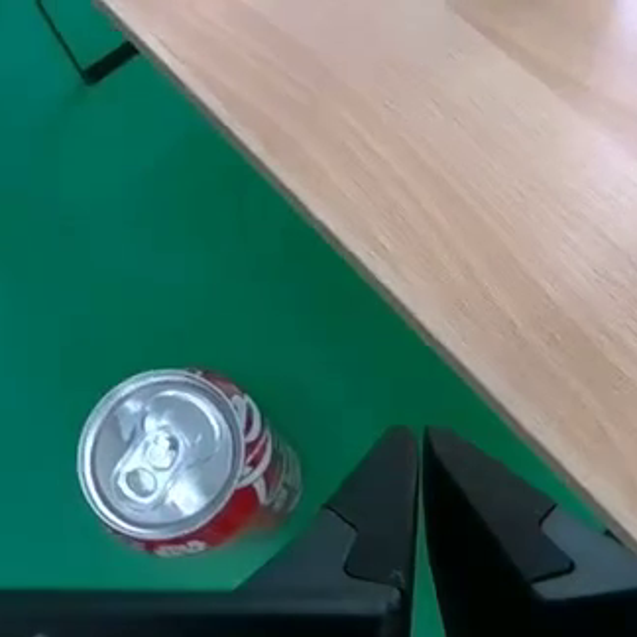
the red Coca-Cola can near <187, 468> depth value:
20.4 centimetres
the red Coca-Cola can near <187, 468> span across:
6.3 centimetres
